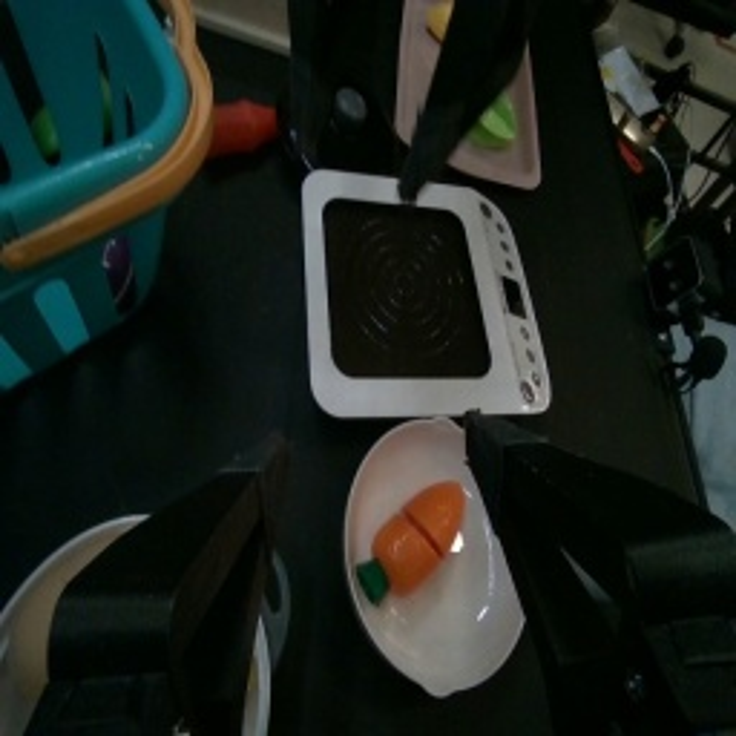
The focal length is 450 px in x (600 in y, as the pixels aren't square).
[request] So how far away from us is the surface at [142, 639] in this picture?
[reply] In this image, the depth of the surface at [142, 639] is roughly 68 mm.
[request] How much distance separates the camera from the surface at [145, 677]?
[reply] From where the picture was taken, the surface at [145, 677] is about 69 mm away.
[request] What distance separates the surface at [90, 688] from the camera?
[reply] The photo places the surface at [90, 688] at a depth of 68 mm.
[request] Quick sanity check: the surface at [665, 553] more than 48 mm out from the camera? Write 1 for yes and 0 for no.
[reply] 1
